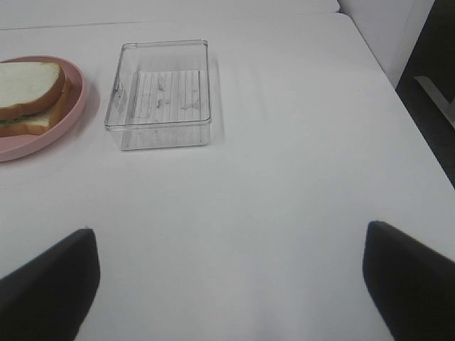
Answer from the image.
**left or right of the jaws: the plate seen at (15,147)
A: right
B: left**
B

**How much more forward travel do the fingers need to be level with the plate seen at (15,147)?
A: 32.6 centimetres
B: 22.5 centimetres**
A

